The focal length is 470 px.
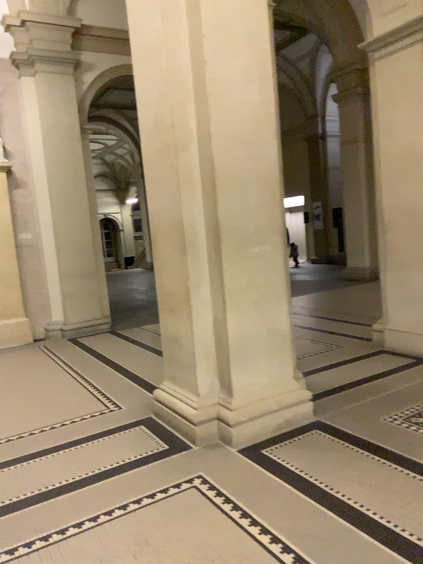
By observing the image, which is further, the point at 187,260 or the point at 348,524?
the point at 187,260

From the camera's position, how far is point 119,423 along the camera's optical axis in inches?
140

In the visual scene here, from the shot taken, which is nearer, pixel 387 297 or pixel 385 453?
pixel 385 453

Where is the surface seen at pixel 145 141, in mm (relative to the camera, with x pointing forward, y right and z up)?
(3289, -460, 951)

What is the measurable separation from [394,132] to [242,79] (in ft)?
7.29

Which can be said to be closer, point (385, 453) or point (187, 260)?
point (385, 453)

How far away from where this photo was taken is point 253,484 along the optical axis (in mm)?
2568

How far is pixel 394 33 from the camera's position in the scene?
442 cm

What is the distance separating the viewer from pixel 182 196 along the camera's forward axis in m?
3.14

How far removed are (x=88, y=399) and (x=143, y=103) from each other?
256 cm

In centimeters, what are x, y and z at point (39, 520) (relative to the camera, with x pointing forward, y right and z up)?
(240, -88, -126)

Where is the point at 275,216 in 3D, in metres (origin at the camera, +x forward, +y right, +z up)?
(3.29, 0.46, 0.42)

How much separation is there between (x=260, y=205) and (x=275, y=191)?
0.18 metres

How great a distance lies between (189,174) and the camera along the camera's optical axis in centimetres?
310

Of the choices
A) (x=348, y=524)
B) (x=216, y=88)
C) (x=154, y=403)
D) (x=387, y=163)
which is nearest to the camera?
(x=348, y=524)

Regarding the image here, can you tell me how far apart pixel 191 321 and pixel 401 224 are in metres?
2.67

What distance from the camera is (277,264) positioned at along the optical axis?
329 cm

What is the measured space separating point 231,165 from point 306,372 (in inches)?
87.0

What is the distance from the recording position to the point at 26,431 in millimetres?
3537

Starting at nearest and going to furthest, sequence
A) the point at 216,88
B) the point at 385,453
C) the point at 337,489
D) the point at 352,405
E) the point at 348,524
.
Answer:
the point at 348,524, the point at 337,489, the point at 385,453, the point at 216,88, the point at 352,405

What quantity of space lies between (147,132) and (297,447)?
2334 millimetres

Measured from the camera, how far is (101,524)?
2336 millimetres

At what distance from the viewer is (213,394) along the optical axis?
3250mm
